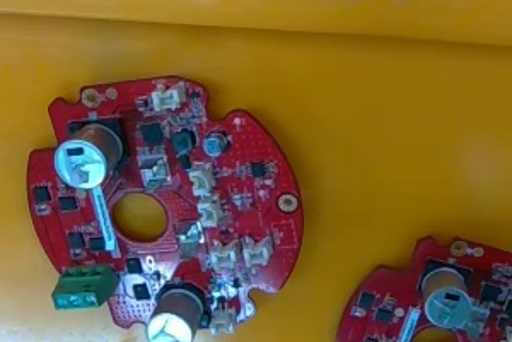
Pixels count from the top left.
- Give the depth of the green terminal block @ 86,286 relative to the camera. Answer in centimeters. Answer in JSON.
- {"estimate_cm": 22.0}
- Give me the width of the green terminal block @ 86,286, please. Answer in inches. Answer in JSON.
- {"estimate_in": 0.7}
